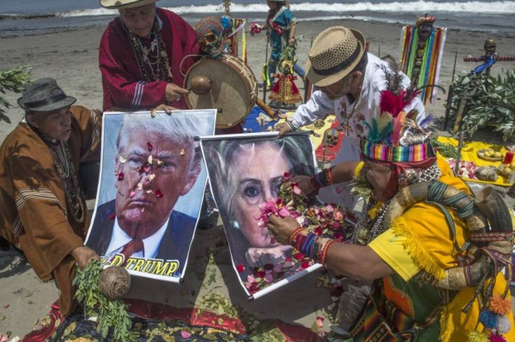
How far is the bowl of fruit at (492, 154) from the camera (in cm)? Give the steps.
Endpoints: (477, 153), (503, 156)
Actual size ≈ 39.0 cm
Size in pixels = √((503 - 477)² + (156 - 153)²) = 26 px
Focal length ≈ 390 px
Distance from the camera = focal length · actual size / size in pixels = 390 · 39.0 / 26 = 585.0 cm
